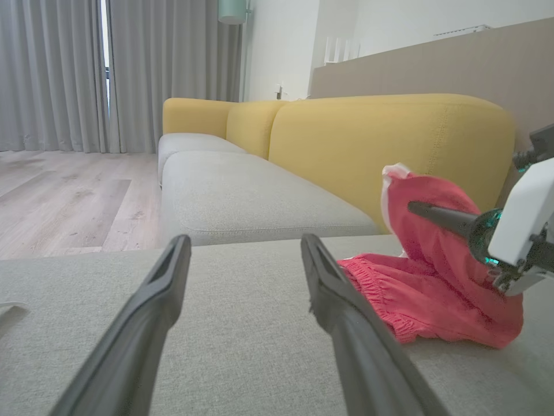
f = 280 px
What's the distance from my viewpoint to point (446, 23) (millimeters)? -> 1323 millimeters.
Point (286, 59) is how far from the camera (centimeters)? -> 224.9 centimeters.
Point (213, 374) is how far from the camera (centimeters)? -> 21.5 centimeters.
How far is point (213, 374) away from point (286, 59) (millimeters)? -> 2412 millimeters.
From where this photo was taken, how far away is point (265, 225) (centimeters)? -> 66.3 centimeters.
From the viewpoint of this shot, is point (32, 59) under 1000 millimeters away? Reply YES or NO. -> NO.
